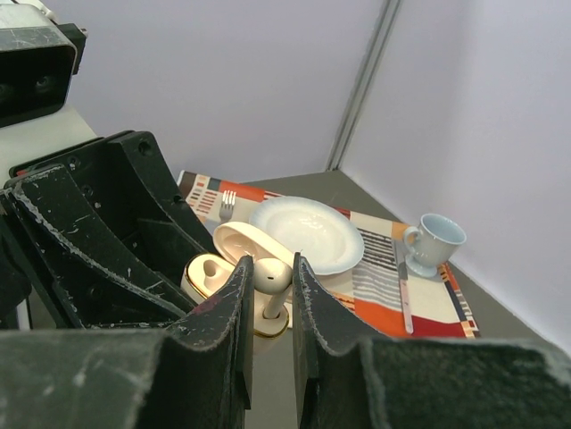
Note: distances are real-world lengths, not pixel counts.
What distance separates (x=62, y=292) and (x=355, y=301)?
1.529 ft

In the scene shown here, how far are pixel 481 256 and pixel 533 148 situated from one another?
22.5 centimetres

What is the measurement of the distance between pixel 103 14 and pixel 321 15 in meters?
0.399

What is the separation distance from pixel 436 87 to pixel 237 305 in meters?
0.761

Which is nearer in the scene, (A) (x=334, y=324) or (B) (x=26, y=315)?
(A) (x=334, y=324)

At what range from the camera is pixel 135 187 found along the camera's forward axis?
0.582ft

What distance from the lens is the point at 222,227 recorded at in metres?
0.163

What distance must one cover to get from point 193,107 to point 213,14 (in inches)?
6.38

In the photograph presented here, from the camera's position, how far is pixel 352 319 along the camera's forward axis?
8.2 cm

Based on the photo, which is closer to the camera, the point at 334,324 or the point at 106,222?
the point at 334,324

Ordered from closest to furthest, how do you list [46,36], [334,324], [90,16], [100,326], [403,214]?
[334,324] < [46,36] < [100,326] < [90,16] < [403,214]

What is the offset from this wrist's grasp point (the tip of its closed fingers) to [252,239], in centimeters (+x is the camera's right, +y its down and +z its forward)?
(-1.1, -1.0, 1.0)

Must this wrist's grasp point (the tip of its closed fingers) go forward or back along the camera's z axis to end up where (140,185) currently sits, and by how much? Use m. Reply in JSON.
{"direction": "forward", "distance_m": 0.025}

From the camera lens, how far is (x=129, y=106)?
1.936 feet

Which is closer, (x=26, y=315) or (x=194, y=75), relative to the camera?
(x=26, y=315)

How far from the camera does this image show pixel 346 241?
63.2 centimetres

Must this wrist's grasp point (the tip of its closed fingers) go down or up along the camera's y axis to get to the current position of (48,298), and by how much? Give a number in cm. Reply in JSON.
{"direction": "down", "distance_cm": 1.9}

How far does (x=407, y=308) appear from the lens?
1.885 feet

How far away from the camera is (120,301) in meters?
0.168

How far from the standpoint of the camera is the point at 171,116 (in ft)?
2.108

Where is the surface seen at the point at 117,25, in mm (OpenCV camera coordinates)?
(-248, -283, 510)

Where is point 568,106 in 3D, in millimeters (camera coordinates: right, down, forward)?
(449, -175, 548)

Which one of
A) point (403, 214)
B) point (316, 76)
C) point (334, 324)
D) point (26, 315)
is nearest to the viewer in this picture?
point (334, 324)

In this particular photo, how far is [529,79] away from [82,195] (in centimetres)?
69.9

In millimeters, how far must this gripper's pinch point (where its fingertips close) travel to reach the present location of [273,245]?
13

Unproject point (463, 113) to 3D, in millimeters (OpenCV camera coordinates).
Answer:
(350, -205, 681)

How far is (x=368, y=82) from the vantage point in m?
0.838
